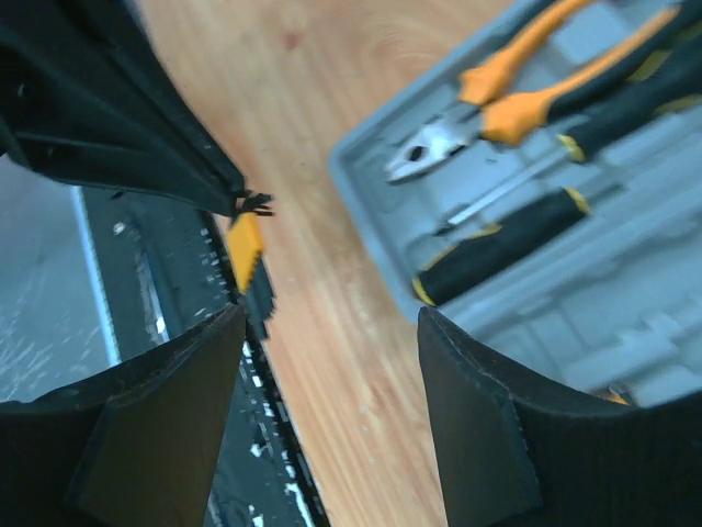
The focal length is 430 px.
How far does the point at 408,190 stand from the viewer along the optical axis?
0.238 m

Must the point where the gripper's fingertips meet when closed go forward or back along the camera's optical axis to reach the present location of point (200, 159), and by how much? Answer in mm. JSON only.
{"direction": "forward", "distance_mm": 19}

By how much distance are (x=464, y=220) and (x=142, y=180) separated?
150 mm

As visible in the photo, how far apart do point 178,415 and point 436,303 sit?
0.141m

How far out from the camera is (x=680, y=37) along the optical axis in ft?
0.592

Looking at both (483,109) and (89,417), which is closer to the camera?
(89,417)

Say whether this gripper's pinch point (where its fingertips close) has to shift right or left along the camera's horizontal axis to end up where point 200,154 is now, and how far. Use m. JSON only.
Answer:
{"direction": "left", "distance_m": 0.051}

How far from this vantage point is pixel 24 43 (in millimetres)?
120

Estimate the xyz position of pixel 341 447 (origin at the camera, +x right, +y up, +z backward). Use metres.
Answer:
(-0.003, -0.106, -0.241)

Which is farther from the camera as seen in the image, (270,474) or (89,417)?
(270,474)

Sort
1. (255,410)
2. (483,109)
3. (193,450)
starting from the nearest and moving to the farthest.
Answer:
1. (193,450)
2. (483,109)
3. (255,410)

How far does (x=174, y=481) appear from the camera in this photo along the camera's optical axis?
9.0 cm

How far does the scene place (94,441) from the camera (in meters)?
0.061

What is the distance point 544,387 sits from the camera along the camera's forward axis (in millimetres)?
79

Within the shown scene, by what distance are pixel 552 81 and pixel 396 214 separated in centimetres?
10.3

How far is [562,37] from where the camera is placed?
0.205m

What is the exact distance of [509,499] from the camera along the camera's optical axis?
0.069 metres

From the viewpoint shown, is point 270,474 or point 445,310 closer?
point 445,310

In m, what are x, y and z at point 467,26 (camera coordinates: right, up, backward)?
(0.071, 0.139, -0.251)

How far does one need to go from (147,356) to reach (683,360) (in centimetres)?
19.3

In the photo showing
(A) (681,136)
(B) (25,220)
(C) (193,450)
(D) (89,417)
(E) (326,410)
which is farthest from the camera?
(B) (25,220)

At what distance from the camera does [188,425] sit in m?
0.098

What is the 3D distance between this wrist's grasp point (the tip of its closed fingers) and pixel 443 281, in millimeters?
75

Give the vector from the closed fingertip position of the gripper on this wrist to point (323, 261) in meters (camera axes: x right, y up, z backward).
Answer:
(-0.009, 0.019, -0.119)

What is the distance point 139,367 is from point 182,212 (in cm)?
26.5

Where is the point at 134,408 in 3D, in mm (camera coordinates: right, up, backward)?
(-37, -25, -73)

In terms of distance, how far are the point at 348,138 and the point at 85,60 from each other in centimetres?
14.1
